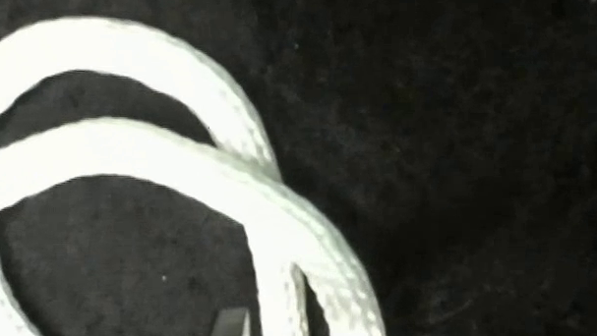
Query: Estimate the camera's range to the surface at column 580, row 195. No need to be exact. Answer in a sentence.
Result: The camera is separated from the surface at column 580, row 195 by 0.19 m.
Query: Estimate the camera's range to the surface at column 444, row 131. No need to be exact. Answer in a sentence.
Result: The camera is separated from the surface at column 444, row 131 by 0.19 m.
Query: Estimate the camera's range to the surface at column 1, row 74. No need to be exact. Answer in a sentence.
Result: The camera is separated from the surface at column 1, row 74 by 0.20 m.
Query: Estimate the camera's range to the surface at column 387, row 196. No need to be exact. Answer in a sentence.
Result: The camera is separated from the surface at column 387, row 196 by 0.19 m.
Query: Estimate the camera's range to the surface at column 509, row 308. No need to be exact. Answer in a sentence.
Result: The camera is separated from the surface at column 509, row 308 by 0.20 m.
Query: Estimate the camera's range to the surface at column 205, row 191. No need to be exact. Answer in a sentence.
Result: The camera is separated from the surface at column 205, row 191 by 0.18 m.
